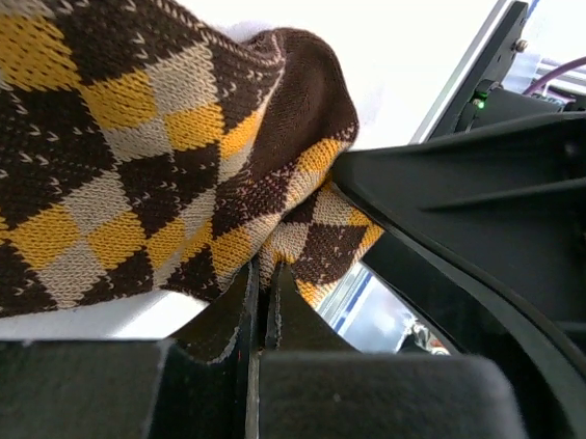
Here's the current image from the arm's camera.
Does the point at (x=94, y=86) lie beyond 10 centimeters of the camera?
no
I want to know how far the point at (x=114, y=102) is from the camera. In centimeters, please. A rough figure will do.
8 centimeters
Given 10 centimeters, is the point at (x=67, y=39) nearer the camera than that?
yes
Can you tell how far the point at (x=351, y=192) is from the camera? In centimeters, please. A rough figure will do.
14 centimeters
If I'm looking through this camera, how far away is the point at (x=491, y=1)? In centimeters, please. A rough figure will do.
29 centimeters
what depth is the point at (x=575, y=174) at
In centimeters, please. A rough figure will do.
12 centimeters
